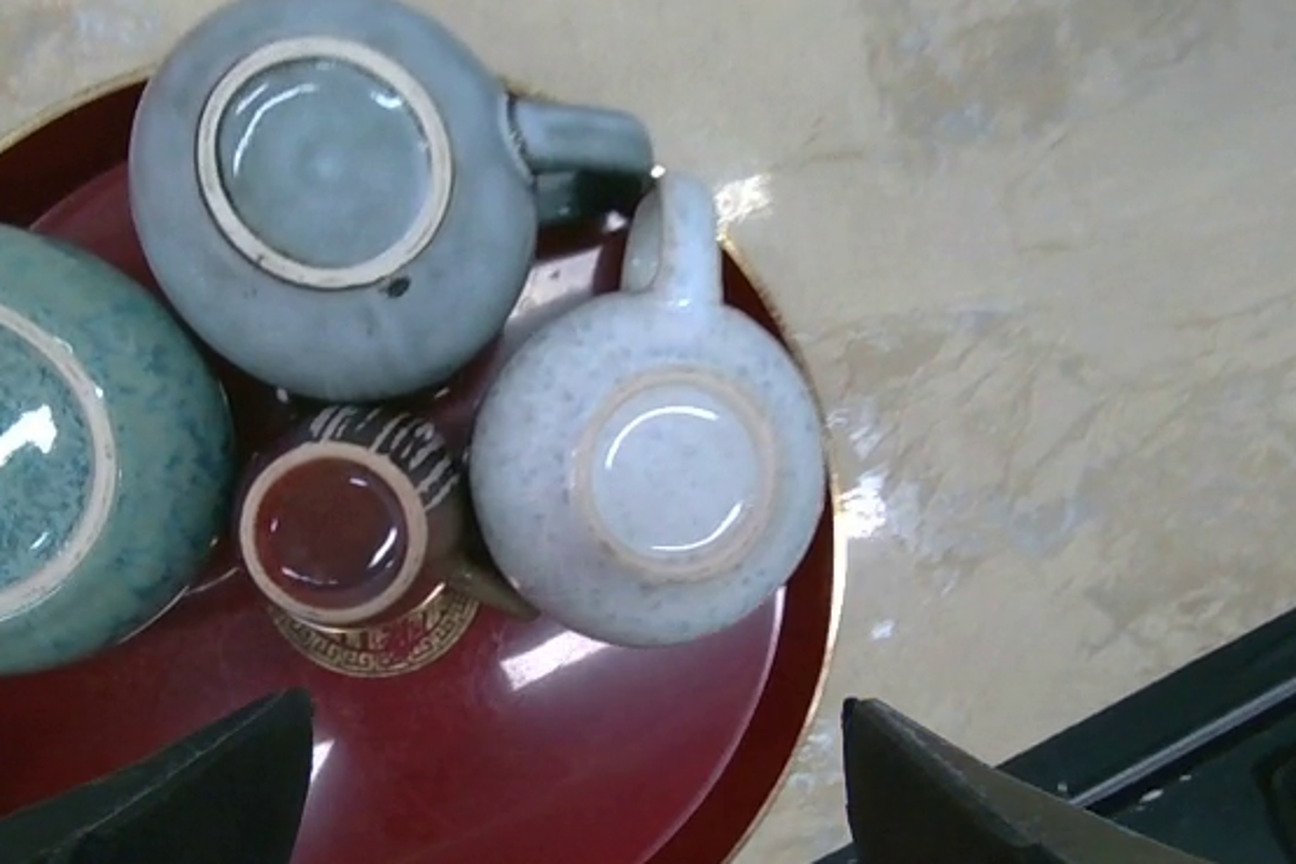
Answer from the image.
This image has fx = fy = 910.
For the white speckled mug at (648, 475), the width is 87 millimetres.
The red tray and the teal bowl differ in depth, and the closer of them is the teal bowl.
